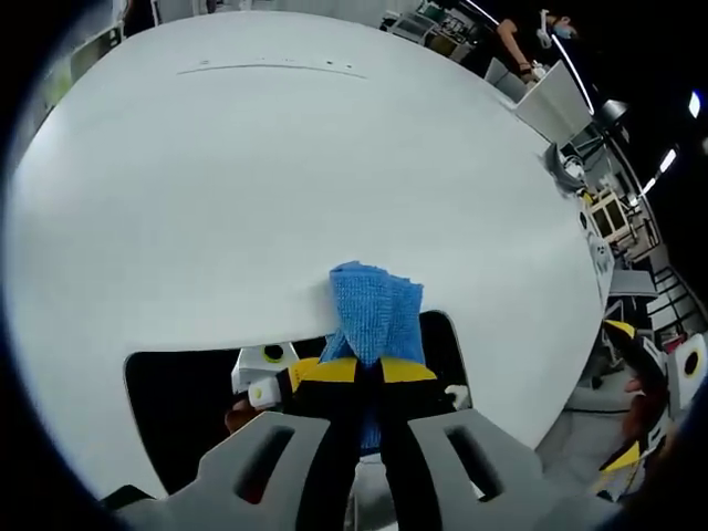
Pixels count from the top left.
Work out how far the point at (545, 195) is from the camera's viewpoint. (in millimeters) 412
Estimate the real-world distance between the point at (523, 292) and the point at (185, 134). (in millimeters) 405
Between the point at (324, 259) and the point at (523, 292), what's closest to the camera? point at (324, 259)
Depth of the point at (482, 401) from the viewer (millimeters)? 159
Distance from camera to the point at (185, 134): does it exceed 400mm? nope
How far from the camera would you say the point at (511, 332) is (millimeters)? 200
